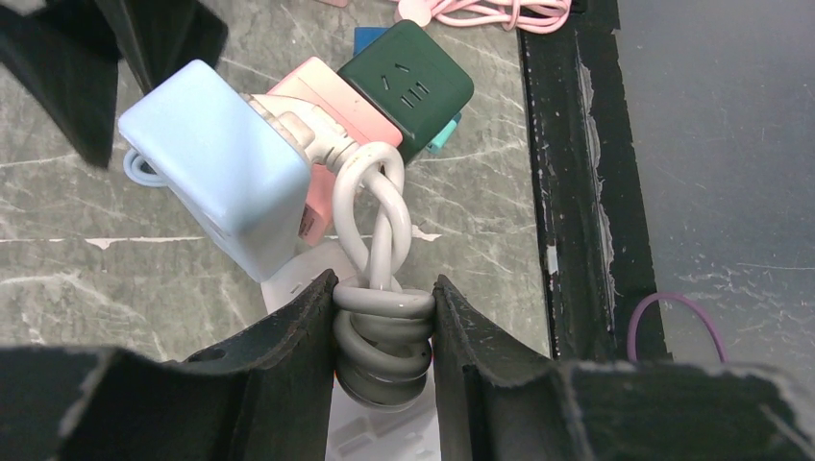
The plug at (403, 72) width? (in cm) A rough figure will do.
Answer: 5
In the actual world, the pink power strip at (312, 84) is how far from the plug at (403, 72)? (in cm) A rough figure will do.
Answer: 5
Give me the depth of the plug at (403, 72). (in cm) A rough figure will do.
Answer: 20
